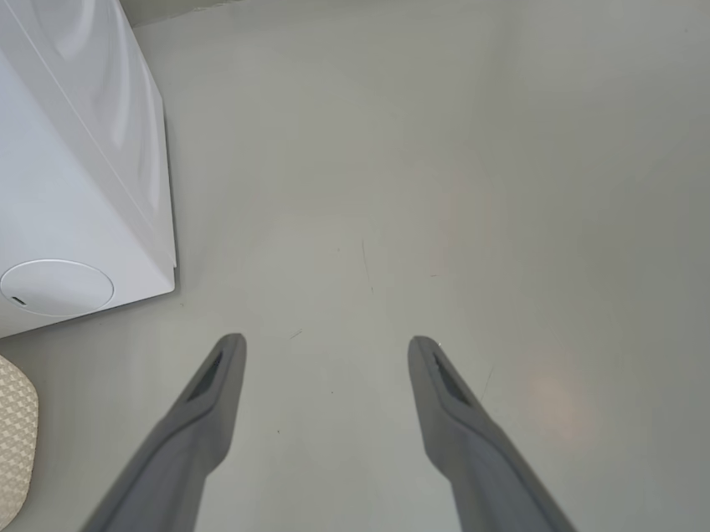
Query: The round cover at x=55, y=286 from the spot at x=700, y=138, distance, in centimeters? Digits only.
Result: 81.7
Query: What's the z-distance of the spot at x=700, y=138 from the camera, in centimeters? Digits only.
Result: 58.0
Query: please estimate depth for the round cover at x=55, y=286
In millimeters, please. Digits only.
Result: 401
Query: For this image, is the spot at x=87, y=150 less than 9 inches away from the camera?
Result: no
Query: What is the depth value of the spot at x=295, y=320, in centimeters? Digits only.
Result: 45.2
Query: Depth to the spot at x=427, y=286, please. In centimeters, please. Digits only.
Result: 47.1
